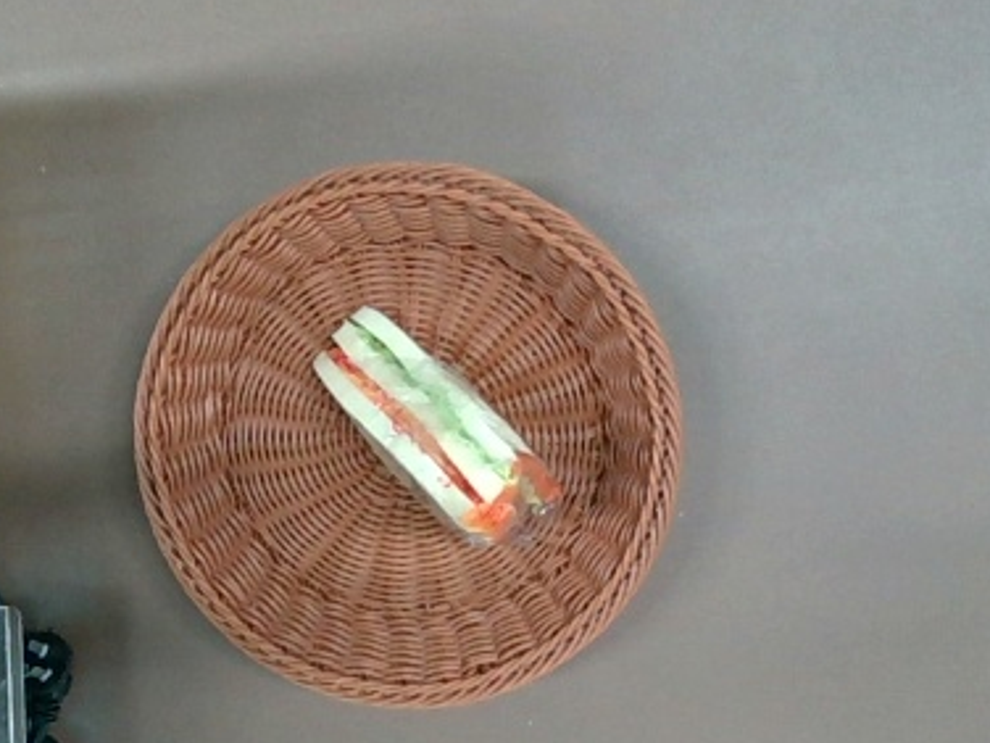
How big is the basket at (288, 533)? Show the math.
Real span ≈ 29.3 cm
Edge pixels: (135, 436), (680, 436)
Apparent span = 680 − 135 = 545 px
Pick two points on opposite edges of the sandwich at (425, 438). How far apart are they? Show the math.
Real span ≈ 5.4 cm
Edge pixels: (394, 470), (472, 392)
Apparent span = √((472 − 394)² + (470 − 392)²) = 110 px
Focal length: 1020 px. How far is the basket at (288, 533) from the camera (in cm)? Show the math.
Distance from the camera = focal length × real span ÷ apparent span = 1020 × 29.3 ÷ 545 = 54.8 cm
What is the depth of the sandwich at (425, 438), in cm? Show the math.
Distance from the camera = focal length × real span ÷ apparent span = 1020 × 5.4 ÷ 110 = 50.1 cm
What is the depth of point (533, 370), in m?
0.577
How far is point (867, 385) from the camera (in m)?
0.581
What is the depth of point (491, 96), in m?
0.563
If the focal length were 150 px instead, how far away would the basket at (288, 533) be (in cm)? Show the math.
Distance from the camera = focal length × real span ÷ apparent span = 150 × 29.3 ÷ 545 = 8.1 cm
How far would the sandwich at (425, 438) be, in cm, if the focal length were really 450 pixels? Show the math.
Distance from the camera = focal length × real span ÷ apparent span = 450 × 5.4 ÷ 110 = 22.1 cm
